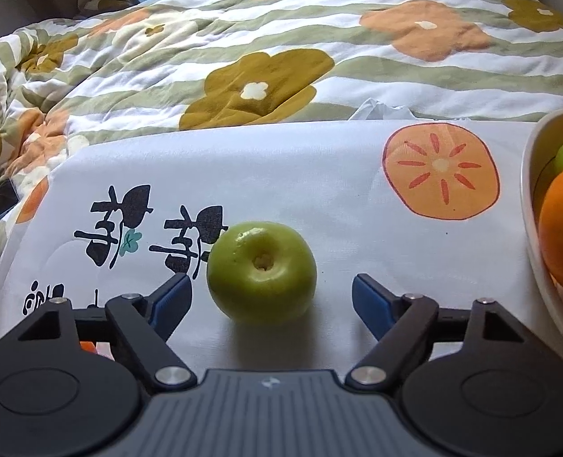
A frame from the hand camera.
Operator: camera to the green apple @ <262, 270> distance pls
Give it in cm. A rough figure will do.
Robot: ~14 cm
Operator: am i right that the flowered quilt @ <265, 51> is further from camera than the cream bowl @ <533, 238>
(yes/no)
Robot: yes
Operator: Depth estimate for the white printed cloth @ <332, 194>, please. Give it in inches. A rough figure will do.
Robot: ~8 in
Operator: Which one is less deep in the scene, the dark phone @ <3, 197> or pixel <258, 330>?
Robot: pixel <258, 330>
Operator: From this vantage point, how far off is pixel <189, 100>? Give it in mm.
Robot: ~607 mm
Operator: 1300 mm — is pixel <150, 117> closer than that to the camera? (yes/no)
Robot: yes
